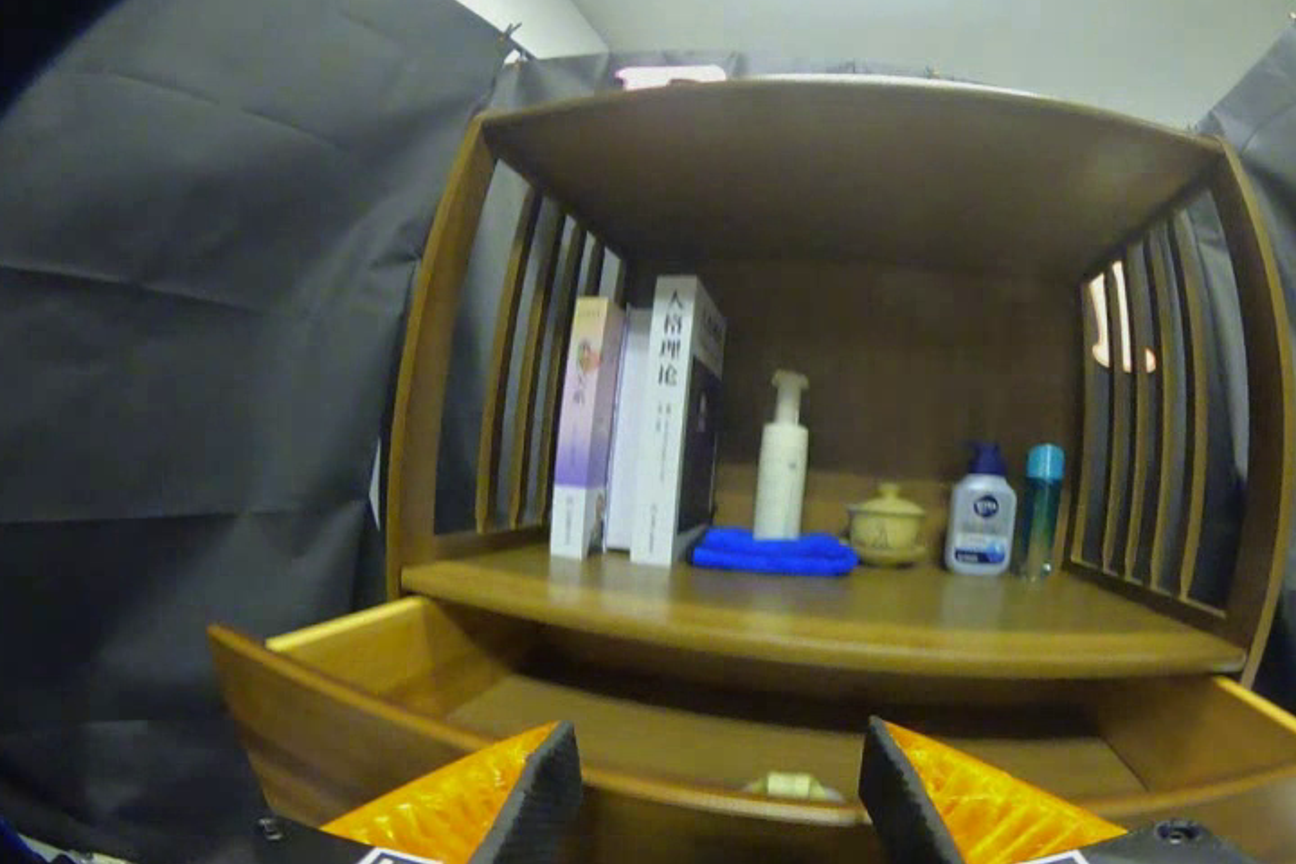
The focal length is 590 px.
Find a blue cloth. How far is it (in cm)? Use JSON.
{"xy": [728, 549], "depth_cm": 47.5}
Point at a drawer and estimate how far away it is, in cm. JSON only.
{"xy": [391, 688], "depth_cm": 30.0}
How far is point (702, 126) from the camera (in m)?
0.34
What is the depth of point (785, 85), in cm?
28.7
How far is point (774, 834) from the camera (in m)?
0.14
